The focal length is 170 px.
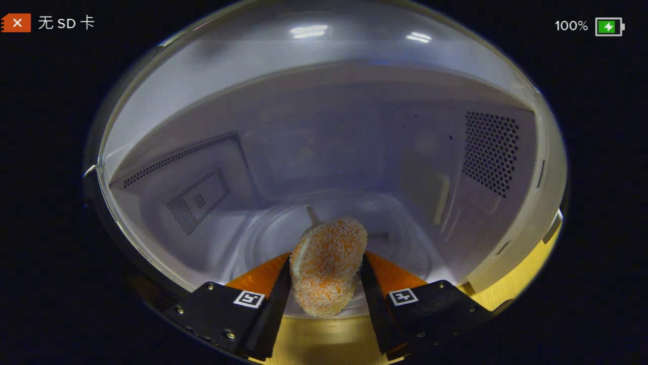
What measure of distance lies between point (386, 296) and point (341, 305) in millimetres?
46

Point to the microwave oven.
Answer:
(324, 152)

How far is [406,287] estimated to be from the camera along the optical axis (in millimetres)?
71

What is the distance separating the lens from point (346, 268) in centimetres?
10.2

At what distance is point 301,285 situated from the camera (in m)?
0.099

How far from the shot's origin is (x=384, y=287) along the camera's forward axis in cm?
7.5

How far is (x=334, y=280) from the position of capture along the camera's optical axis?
96 mm

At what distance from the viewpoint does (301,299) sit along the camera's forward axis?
0.307 feet

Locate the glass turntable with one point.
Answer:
(400, 223)

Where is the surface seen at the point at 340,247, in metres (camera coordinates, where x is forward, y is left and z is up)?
(0.114, -0.012, -0.052)

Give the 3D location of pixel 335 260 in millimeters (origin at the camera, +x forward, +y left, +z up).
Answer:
(106, -8, -61)

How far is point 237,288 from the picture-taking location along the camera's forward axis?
7.0 centimetres

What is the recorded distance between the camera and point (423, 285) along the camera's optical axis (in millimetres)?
64

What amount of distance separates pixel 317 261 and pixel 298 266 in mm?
17
